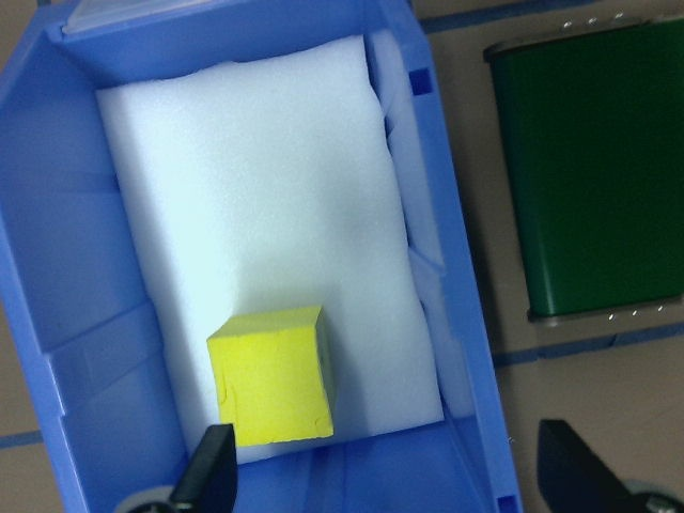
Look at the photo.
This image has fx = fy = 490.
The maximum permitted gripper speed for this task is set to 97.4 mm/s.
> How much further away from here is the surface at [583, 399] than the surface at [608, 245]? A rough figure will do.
Something like 8 centimetres.
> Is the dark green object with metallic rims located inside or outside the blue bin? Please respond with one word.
Outside
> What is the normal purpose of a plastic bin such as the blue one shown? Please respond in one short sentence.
It is normally used for storing and organising items.
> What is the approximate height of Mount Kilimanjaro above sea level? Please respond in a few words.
Approximately 5,895 metres.
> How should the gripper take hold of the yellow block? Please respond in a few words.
Gently, by two opposite sides.
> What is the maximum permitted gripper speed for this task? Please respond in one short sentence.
The maximum permitted gripper speed is 97.4 mm/s.
